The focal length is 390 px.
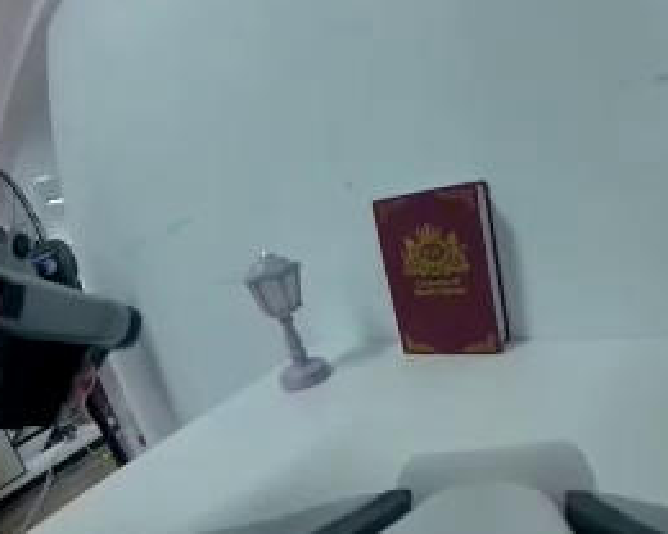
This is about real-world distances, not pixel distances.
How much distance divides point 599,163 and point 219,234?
734 mm

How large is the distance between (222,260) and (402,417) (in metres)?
0.601

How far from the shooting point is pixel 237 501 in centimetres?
34.1

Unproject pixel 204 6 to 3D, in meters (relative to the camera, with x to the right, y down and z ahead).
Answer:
(-0.296, -0.516, 0.762)

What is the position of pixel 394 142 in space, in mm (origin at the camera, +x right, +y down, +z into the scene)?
(76, -173, 531)

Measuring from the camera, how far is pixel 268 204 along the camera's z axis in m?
0.737

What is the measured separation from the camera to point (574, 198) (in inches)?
15.02

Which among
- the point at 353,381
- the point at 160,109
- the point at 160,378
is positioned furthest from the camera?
the point at 160,378

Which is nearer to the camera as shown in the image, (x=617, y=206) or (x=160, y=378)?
(x=617, y=206)

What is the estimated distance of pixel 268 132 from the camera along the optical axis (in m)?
0.696

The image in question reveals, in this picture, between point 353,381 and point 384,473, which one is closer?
point 384,473

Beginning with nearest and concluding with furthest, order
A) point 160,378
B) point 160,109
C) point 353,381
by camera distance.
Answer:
point 353,381, point 160,109, point 160,378

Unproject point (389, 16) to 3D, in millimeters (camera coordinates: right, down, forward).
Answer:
(52, -344, 495)

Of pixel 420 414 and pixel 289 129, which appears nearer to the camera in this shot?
pixel 420 414

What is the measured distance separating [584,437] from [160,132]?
104.0 centimetres

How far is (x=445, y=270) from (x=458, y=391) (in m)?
0.154

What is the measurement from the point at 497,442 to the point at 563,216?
0.895ft

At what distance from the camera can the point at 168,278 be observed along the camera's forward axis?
42.73 inches

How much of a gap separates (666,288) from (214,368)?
3.347 ft

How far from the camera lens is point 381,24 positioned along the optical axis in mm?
505

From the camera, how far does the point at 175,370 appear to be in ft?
4.029

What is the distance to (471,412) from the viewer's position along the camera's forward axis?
0.353 metres

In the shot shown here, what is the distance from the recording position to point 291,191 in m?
0.687
